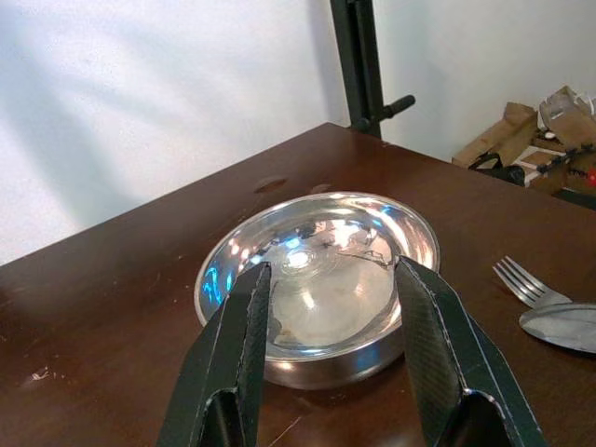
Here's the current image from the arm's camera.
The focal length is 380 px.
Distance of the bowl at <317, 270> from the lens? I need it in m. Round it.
around 0.29 meters
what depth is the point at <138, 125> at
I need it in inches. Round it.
around 29 inches
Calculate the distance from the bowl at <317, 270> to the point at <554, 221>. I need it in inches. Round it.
around 8 inches
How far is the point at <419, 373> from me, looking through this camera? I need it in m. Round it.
around 0.08 meters
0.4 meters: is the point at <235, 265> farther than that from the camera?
no
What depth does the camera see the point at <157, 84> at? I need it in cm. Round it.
around 73 centimeters
